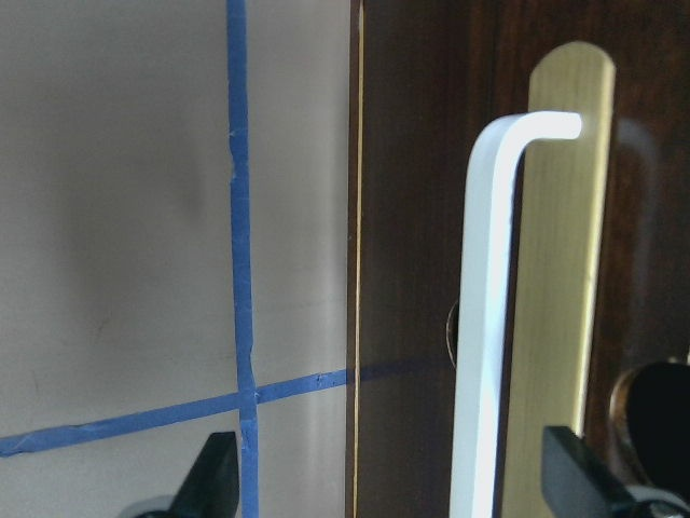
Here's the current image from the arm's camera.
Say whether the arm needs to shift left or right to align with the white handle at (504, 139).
Right
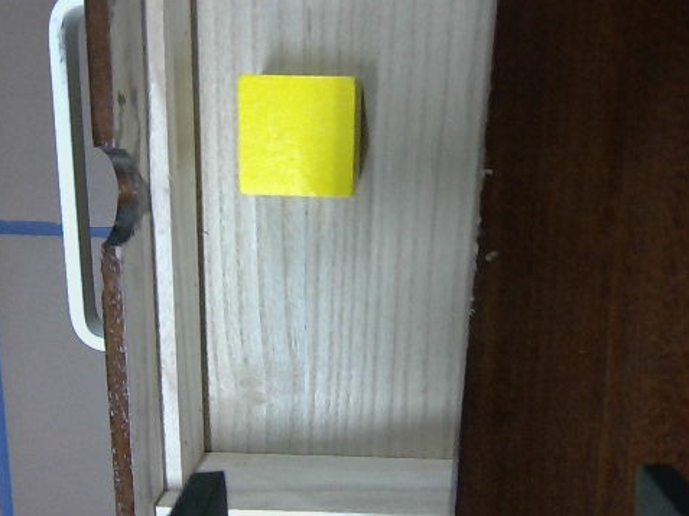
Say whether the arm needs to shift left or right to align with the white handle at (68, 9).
Left
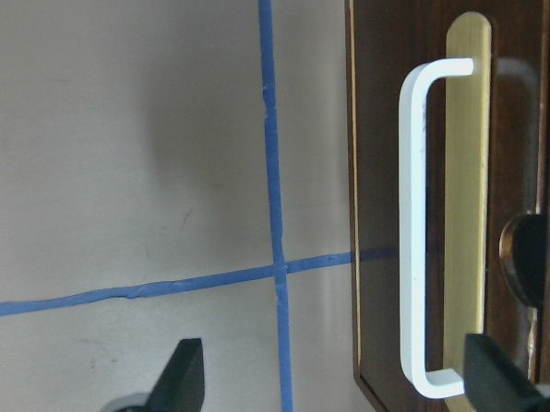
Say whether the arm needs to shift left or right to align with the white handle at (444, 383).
Right
